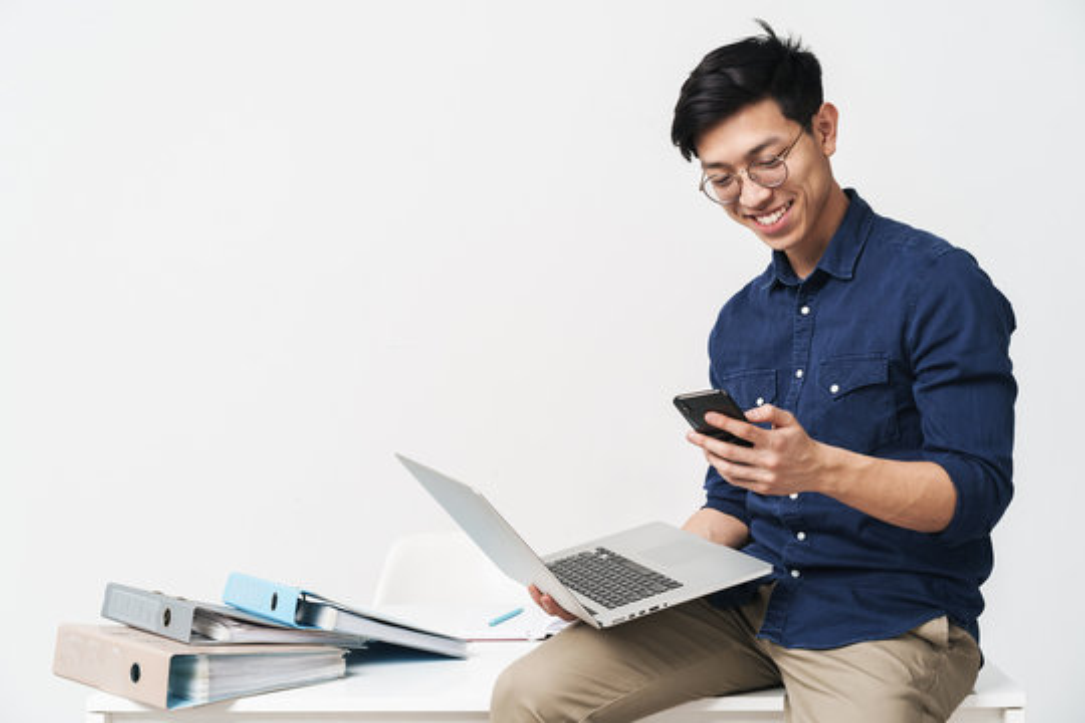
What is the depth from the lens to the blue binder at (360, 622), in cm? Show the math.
Edges: (224, 587), (467, 655)
True span across the line of sight ≈ 34.5 cm
Span in pixels = √((467 − 224)² + (655 − 587)²) = 252 px
Focal length ≈ 1050 px
Distance from the camera = focal length × true span / span in pixels = 1050 × 34.5 / 252 = 143.8 cm
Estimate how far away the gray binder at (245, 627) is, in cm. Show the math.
Edges: (103, 592), (363, 647)
True span across the line of sight ≈ 36.2 cm
Span in pixels = √((363 − 103)² + (647 − 592)²) = 266 px
Distance from the camera = focal length × true span / span in pixels = 1050 × 36.2 / 266 = 142.9 cm
